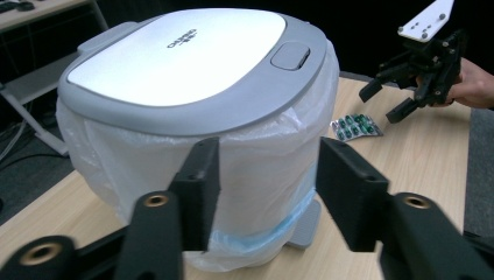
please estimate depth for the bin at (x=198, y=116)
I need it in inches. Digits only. 5.7
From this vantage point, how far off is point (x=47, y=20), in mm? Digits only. 1598
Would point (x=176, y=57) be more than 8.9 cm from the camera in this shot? yes
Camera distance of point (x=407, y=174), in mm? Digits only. 384
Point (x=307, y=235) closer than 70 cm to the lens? yes
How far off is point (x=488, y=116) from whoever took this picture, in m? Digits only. 1.280
